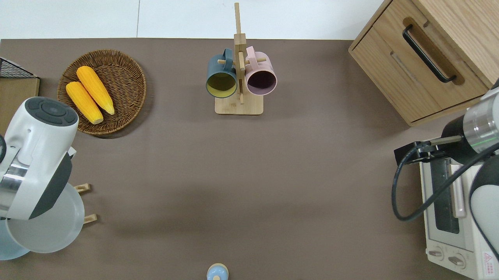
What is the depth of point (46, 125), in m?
0.385
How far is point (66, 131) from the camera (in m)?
0.408
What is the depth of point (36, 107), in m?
0.388
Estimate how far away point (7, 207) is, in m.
0.351
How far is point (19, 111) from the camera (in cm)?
38.3
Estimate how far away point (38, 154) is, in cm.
37.4
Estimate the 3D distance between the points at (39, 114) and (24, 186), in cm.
10.3
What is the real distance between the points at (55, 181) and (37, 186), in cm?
2.3
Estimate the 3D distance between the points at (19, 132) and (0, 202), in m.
0.101
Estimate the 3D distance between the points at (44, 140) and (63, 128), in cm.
2.9
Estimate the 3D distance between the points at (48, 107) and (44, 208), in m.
0.148
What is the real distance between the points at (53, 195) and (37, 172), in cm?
4.1
